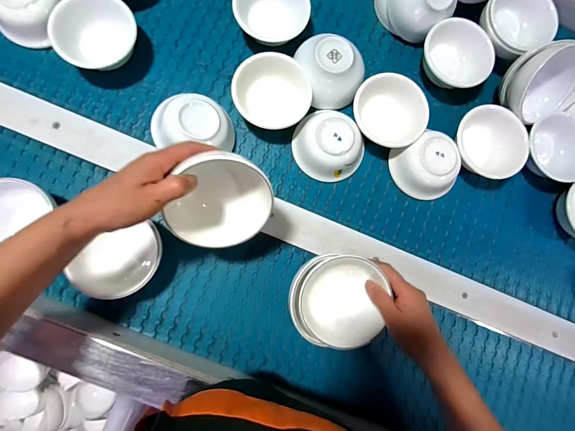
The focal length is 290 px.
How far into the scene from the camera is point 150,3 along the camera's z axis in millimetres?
449

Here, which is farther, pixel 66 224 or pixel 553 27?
pixel 553 27

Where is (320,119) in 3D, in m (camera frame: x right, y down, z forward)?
(0.047, -0.138, 0.412)

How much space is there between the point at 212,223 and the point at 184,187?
0.249 ft

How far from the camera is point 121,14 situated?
1.280ft

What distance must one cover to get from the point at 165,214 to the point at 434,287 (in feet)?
1.27

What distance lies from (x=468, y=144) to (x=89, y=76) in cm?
58.1

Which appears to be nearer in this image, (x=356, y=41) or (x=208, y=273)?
(x=208, y=273)

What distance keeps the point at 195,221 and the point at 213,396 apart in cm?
17.0

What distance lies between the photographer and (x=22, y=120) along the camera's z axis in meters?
0.41

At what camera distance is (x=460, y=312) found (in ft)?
1.46

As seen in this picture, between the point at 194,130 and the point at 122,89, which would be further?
the point at 122,89

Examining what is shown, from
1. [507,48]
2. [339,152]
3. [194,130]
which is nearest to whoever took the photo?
[194,130]

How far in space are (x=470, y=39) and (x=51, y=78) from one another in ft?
2.09

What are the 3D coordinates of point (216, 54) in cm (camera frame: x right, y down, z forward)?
(-11.2, -25.3, 45.0)

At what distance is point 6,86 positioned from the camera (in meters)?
0.41

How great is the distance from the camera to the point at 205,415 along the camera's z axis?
232 millimetres

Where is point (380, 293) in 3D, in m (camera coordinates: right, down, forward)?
(0.115, 0.097, 0.355)

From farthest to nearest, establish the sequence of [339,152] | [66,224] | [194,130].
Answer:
[339,152], [194,130], [66,224]

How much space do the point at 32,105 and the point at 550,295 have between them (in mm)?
845

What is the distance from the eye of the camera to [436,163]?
1.386 ft

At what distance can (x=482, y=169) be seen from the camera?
44.5cm

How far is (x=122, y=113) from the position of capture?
1.394ft
